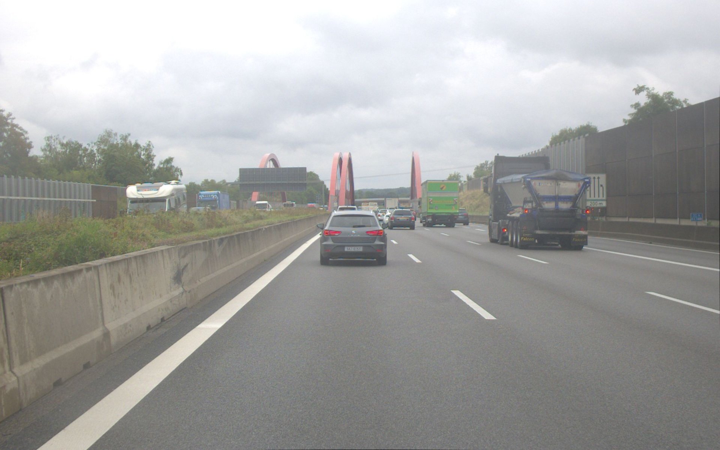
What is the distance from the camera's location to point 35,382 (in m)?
9.51

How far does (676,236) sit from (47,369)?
50175 mm

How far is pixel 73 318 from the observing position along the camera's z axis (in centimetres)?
1106

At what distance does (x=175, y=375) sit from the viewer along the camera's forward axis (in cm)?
1156

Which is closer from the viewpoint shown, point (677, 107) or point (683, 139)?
point (683, 139)

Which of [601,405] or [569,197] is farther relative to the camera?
[569,197]

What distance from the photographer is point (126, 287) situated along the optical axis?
536 inches

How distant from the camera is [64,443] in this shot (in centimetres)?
820

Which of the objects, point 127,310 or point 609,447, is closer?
point 609,447

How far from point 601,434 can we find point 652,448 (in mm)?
530

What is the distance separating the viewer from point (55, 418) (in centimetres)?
917

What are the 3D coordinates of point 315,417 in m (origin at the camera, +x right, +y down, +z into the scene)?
(-0.30, 1.42, 9.33)

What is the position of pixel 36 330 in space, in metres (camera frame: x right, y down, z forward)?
(-2.46, 0.84, 9.85)

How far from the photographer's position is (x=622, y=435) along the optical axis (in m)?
8.69

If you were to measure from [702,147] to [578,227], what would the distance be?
16.4m

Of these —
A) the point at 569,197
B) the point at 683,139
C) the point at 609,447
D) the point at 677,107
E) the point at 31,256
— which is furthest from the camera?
the point at 677,107

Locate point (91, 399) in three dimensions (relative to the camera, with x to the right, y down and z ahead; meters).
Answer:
(-2.10, 1.40, 10.14)

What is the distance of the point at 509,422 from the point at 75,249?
12784mm

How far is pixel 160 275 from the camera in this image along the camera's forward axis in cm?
1600

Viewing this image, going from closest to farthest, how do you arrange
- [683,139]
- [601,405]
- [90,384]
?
[601,405]
[90,384]
[683,139]

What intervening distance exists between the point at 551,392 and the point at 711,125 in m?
49.8

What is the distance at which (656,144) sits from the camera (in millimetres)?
68868

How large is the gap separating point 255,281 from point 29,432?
16.9 metres
